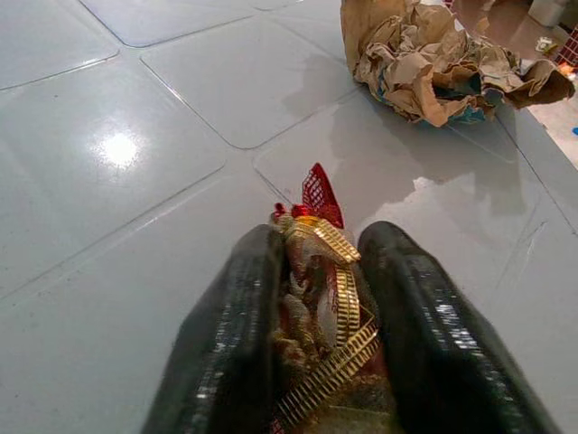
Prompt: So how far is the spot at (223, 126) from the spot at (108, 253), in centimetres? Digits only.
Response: 6.8

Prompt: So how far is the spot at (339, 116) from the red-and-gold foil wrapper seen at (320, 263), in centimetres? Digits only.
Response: 10.4

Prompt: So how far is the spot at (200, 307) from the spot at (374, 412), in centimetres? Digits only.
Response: 3.9

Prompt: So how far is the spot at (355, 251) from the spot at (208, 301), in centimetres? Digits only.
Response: 3.9

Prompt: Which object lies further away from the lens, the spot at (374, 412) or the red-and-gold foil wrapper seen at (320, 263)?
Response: red-and-gold foil wrapper seen at (320, 263)

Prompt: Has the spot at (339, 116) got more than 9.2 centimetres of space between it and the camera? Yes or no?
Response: Yes.

